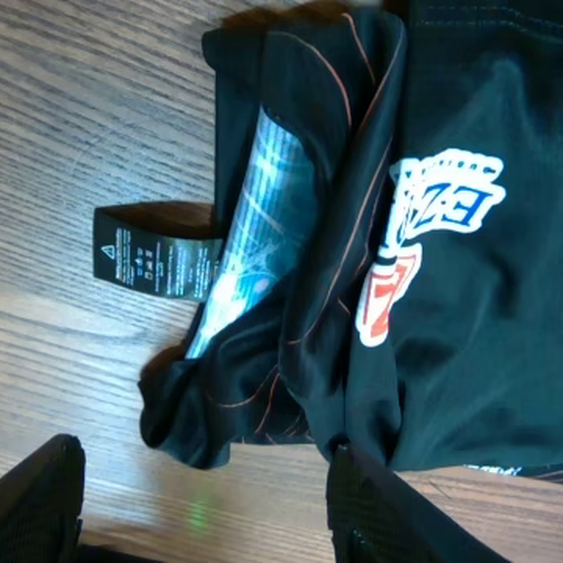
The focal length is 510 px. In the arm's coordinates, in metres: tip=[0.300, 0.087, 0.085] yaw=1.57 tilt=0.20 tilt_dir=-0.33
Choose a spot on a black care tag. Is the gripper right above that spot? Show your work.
Black care tag: at (164, 266)
Spot straight below the gripper: (225, 225)
Error right in the picture ~ -0.020 m
Error up in the picture ~ -0.018 m
Picture right, in the arm's axes = (cos(yaw), sin(yaw)) = (cos(1.57), sin(1.57)) = (0.001, 1.000)
Picture up, in the arm's axes = (-sin(yaw), cos(yaw)) = (-1.000, 0.001)
Move = error right * picture right + error up * picture up = -0.020 * (0.001, 1.000) + (-0.018) * (-1.000, 0.001) = (0.018, -0.020) m
Goal = tip + move = (0.300, 0.087) + (0.018, -0.020) = (0.318, 0.067) m
Distance to move = sqrt(0.018**2 + (-0.020)**2) = 0.027 m
Lined up (within 0.02 m)? 0.027 >= 0.02, so no
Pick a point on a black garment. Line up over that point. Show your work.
Black garment: at (537, 366)
Spot straight below the gripper: (225, 225)
Error right in the picture ~ 0.114 m
Error up in the picture ~ -0.047 m
Picture right, in the arm's axes = (cos(yaw), sin(yaw)) = (cos(1.57), sin(1.57)) = (0.001, 1.000)
Picture up, in the arm's axes = (-sin(yaw), cos(yaw)) = (-1.000, 0.001)
Move = error right * picture right + error up * picture up = 0.114 * (0.001, 1.000) + (-0.047) * (-1.000, 0.001) = (0.047, 0.114) m
Goal = tip + move = (0.300, 0.087) + (0.047, 0.114) = (0.347, 0.201) m
Distance to move = sqrt(0.047**2 + 0.114**2) = 0.123 m
Already lined up (within 0.02 m)? 0.123 >= 0.02, so no
